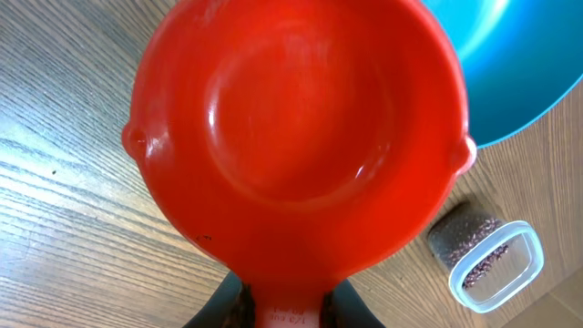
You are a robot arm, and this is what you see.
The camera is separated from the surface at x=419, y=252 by 41.5 cm.
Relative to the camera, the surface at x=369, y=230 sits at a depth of 8.0 cm.
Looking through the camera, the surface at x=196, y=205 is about 7.6 cm away.
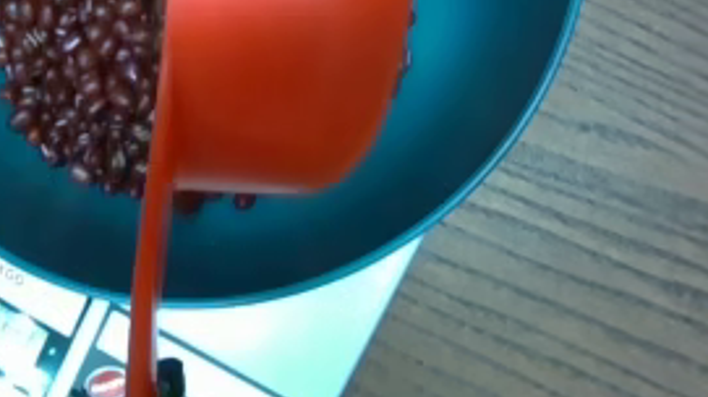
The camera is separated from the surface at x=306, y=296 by 25.6 cm.
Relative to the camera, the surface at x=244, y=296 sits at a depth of 17.5 cm.
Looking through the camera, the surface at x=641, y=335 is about 28.2 cm away.
